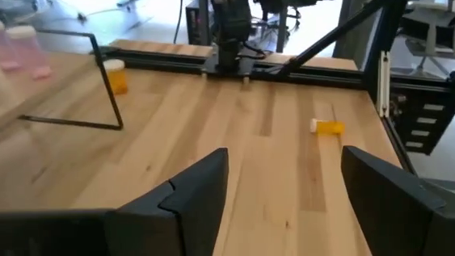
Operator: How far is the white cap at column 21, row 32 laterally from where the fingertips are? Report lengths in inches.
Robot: Left: 11.5 in.
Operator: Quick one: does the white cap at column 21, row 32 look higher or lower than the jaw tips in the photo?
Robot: Higher.
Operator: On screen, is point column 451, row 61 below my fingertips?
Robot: No.
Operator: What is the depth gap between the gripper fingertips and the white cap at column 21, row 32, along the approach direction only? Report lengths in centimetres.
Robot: 22.1 cm.
